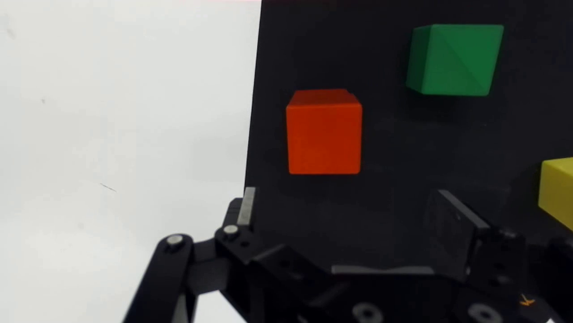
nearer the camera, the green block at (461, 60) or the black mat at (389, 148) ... The green block.
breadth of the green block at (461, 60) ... 6.7 cm.
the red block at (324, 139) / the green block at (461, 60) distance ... 11.9 cm.
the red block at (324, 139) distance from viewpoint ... 22.0 cm.
